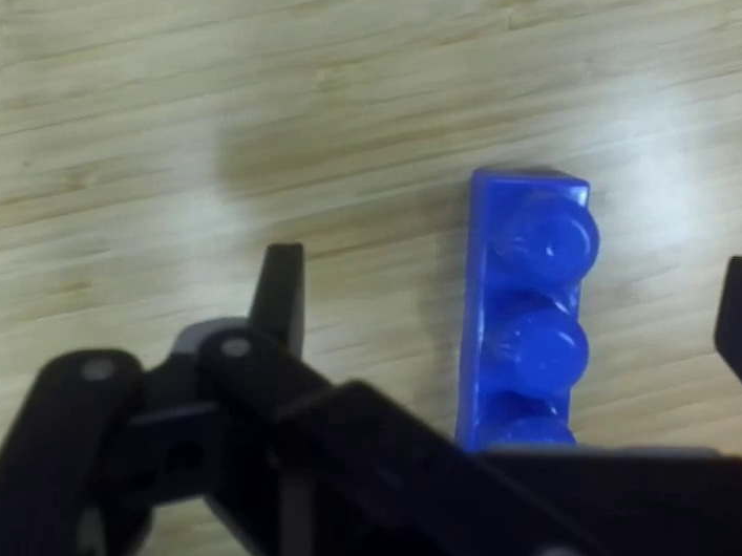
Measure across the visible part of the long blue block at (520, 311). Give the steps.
Physical span ≈ 3.4 cm
Edge pixels: (465, 308), (578, 316)
Apparent span = √((578 − 465)² + (316 − 308)²) = 113 px
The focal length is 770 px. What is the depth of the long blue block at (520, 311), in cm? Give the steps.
Distance from the camera = focal length × physical span ÷ apparent span = 770 × 3.4 ÷ 113 = 23.2 cm
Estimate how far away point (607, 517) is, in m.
0.09
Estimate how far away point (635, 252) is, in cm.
25.1
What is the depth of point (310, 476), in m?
0.09
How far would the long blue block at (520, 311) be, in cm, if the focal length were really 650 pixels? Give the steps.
Distance from the camera = focal length × physical span ÷ apparent span = 650 × 3.4 ÷ 113 = 19.6 cm
